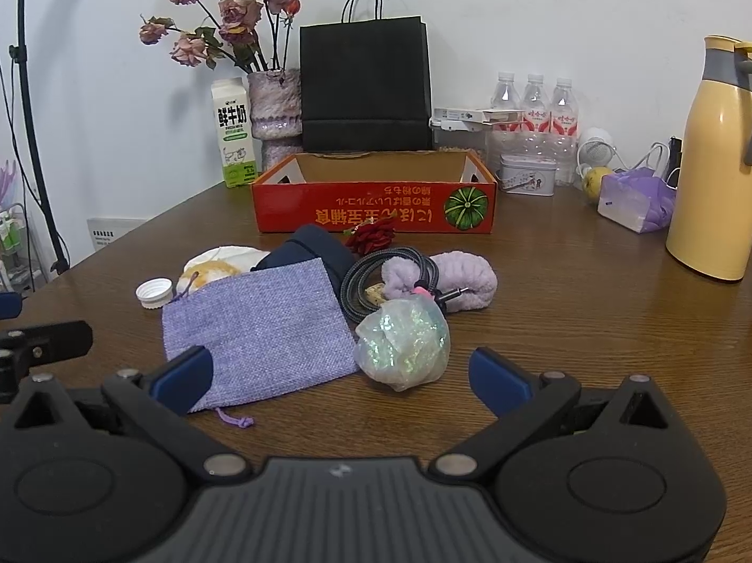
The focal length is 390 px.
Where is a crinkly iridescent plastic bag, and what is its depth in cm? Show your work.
Location: (401, 349)
Edge pixels: (354, 358), (448, 329)
Size in the image = √((448 - 354)² + (358 - 329)²) = 98 px
Physical size ≈ 6.4 cm
Distance from the camera = focal length · physical size / size in the image = 390 · 6.4 / 98 = 25.5 cm
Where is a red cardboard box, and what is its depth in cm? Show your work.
Location: (440, 192)
Edge pixels: (252, 191), (495, 192)
Size in the image = √((495 - 252)² + (192 - 191)²) = 243 px
Physical size ≈ 32.3 cm
Distance from the camera = focal length · physical size / size in the image = 390 · 32.3 / 243 = 51.8 cm
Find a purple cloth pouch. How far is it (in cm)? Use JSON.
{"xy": [275, 332], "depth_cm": 27.9}
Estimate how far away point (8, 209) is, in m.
1.448
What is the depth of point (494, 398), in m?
0.110
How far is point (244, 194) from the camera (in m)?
0.756
